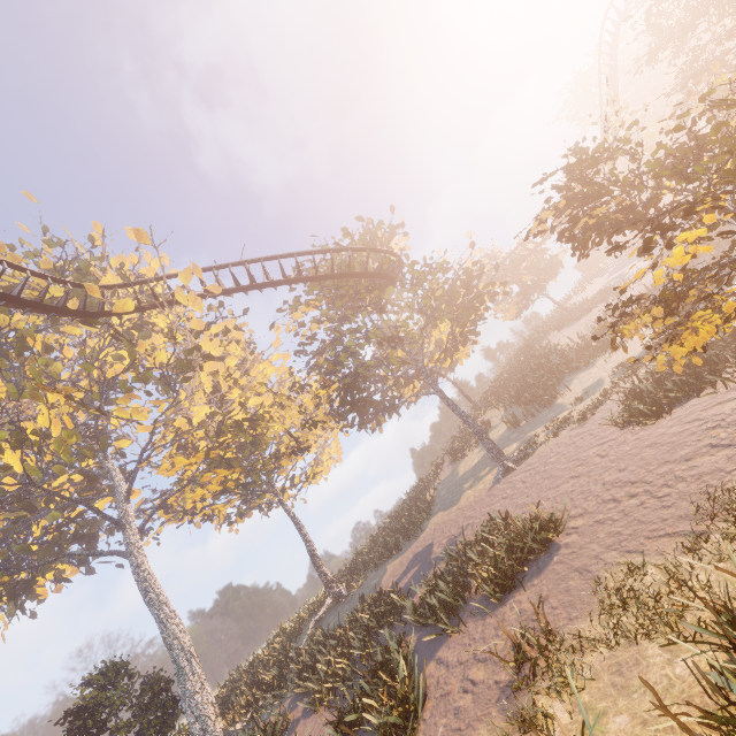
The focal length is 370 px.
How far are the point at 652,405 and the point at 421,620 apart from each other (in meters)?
11.3

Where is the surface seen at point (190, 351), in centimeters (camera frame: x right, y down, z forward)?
(-1038, -97, 2150)

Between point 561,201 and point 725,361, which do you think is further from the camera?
point 725,361

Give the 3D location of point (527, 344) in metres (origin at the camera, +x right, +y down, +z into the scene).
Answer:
(18.25, -2.70, 42.16)

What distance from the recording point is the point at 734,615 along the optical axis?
4.64 metres

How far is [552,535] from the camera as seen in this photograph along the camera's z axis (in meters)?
10.7

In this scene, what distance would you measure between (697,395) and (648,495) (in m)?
4.59

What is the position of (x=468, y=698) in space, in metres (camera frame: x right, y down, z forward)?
(2.25, 7.38, 8.21)

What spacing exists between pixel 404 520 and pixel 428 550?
25.1ft

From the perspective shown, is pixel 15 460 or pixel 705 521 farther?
pixel 15 460

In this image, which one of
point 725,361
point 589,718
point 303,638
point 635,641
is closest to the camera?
point 589,718

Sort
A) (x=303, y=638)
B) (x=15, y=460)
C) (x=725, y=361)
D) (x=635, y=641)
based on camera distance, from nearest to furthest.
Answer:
(x=635, y=641) < (x=725, y=361) < (x=15, y=460) < (x=303, y=638)

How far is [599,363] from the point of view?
82.3ft

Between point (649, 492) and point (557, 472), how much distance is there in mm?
5968

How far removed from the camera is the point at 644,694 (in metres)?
5.75

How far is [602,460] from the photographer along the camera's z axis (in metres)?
13.3

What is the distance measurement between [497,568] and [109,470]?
939 inches

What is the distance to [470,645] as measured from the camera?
9.63 m

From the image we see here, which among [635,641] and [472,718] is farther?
[472,718]

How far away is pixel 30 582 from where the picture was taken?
21.7 metres

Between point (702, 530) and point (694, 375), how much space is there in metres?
7.88

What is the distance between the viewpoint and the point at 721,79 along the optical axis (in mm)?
6863

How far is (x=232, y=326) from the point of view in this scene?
2220cm
